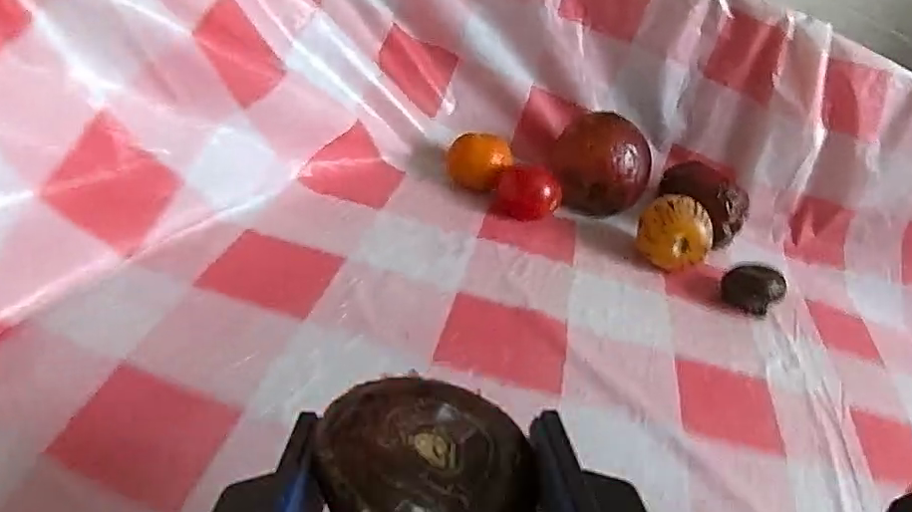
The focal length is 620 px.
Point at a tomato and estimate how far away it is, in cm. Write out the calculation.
Location: (527, 192)
Opposite edges: (492, 192), (560, 192)
Span in pixels = 560 − 492 = 68 px
True span ≈ 4.1 cm
Depth = focal length × true span ÷ span in pixels = 620 × 4.1 ÷ 68 = 37.4 cm
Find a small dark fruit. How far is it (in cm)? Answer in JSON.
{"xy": [752, 289], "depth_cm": 32.2}
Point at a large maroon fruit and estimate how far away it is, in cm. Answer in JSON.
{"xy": [602, 162], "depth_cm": 37.0}
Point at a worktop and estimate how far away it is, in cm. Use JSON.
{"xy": [57, 182], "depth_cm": 22.9}
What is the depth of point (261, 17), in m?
0.31
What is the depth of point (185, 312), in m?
0.25
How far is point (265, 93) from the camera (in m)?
0.31
